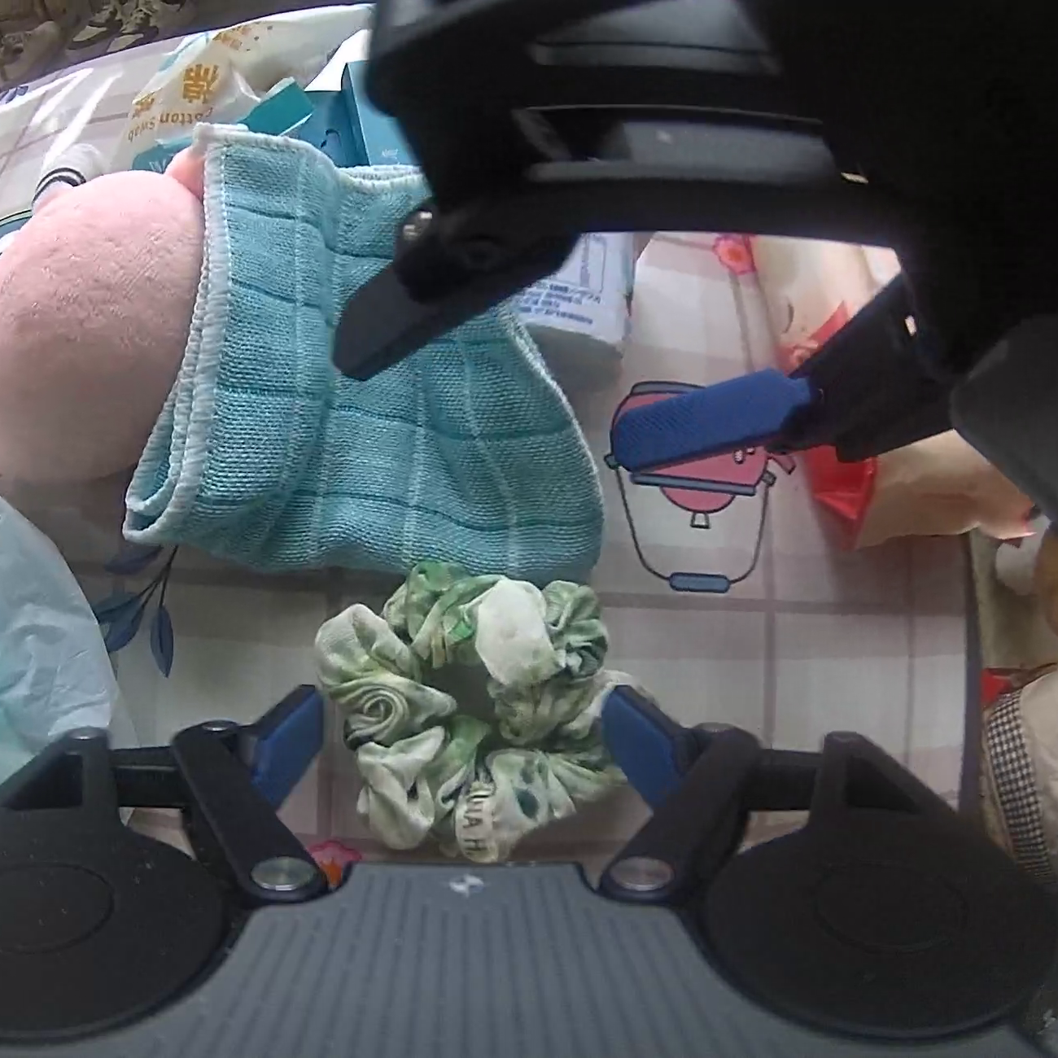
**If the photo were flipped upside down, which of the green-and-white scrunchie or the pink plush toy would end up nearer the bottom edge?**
the pink plush toy

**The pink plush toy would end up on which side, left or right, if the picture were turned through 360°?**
left

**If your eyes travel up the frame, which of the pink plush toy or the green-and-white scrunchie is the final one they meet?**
the pink plush toy

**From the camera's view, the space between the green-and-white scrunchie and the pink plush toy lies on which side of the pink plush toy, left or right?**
right

